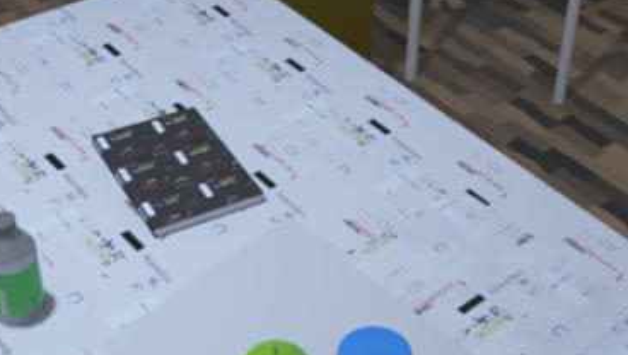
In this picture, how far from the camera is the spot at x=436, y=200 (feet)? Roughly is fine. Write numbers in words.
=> five feet
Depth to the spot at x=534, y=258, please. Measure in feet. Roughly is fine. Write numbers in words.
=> five feet
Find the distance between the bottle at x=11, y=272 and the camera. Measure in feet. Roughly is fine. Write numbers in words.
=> four feet
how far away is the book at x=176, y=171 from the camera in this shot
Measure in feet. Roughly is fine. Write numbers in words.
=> five feet
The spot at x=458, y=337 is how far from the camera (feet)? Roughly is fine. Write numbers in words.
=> four feet
